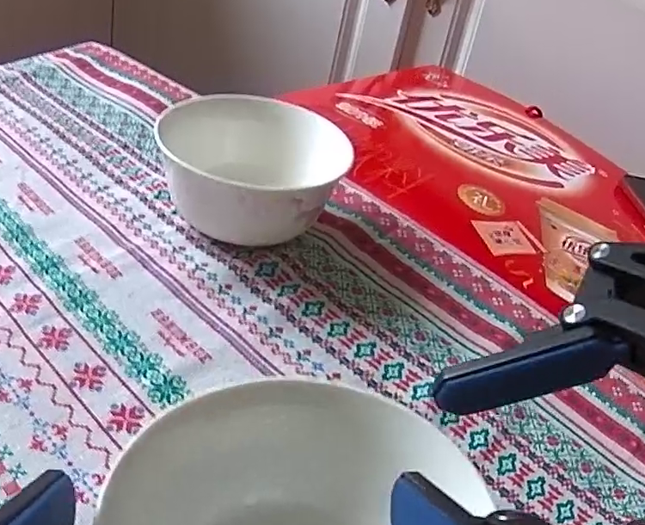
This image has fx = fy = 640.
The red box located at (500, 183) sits 518 mm from the camera.
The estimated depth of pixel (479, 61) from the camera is 797 mm.
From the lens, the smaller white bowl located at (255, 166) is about 395 mm away.
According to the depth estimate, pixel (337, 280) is 351 mm from the camera.
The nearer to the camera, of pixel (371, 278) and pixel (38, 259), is pixel (38, 259).
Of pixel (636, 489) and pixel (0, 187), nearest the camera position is pixel (636, 489).
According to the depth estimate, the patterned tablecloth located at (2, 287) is 291 mm from the camera.
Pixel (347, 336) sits 317 mm from the camera.
